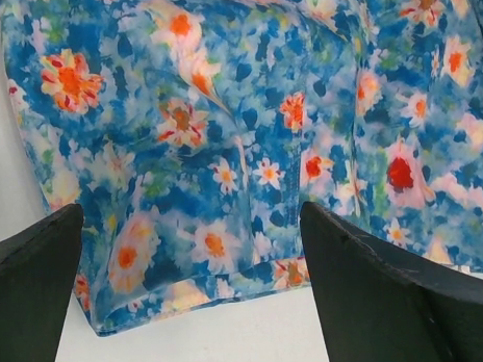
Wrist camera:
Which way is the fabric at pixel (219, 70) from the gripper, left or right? right
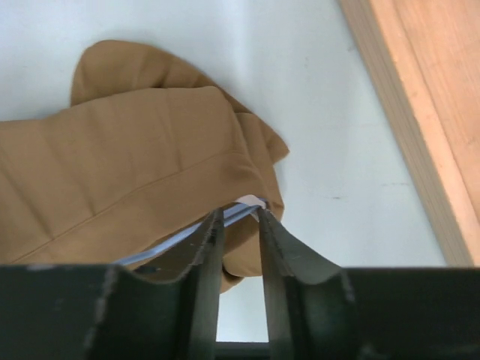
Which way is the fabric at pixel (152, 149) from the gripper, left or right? left
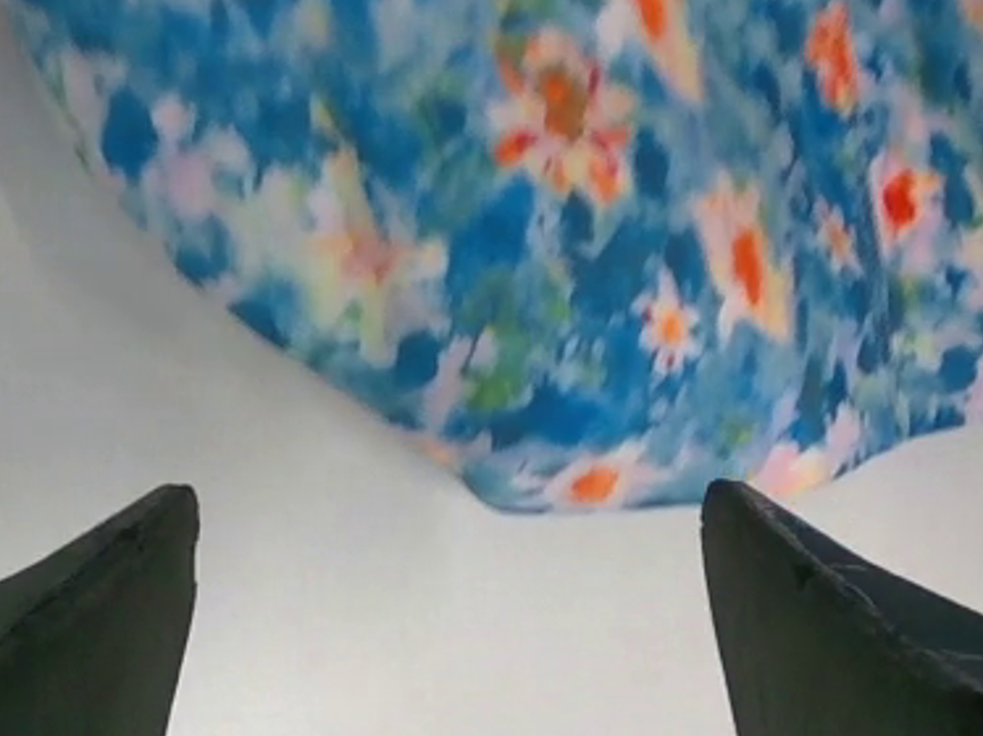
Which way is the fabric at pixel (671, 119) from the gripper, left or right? right
